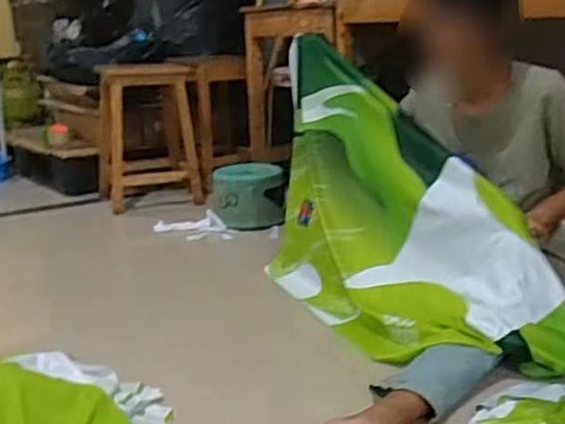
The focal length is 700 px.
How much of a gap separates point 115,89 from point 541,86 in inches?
55.70

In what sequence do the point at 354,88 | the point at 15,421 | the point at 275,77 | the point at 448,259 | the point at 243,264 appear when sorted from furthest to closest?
the point at 275,77 → the point at 243,264 → the point at 354,88 → the point at 448,259 → the point at 15,421

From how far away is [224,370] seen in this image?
2.247m

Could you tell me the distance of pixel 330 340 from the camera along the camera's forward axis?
146.3cm

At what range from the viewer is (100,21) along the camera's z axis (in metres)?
2.613

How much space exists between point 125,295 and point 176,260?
0.385 meters

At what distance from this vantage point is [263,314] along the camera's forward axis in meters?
2.125

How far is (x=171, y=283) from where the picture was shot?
7.510 feet

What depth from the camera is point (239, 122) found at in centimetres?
264.0

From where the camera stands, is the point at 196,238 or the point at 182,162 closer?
the point at 196,238

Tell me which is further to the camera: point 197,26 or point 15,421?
point 197,26

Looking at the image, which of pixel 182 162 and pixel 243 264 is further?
pixel 182 162

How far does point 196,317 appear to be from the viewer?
2247mm

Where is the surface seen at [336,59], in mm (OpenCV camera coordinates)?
(129, -368, 1678)

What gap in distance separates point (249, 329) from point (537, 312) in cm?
108.5

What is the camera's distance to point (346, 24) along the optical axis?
2.141 metres

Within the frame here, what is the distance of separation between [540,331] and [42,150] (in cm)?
205.3

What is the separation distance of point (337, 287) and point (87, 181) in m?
1.397

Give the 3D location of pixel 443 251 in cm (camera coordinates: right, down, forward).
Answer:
(33.1, 8.0, 142.4)

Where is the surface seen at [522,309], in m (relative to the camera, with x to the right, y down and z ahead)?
(0.441, 0.180, 1.269)

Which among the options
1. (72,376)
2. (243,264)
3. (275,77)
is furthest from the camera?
(275,77)

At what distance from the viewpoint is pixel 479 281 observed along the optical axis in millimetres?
1342

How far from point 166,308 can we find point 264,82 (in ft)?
2.796
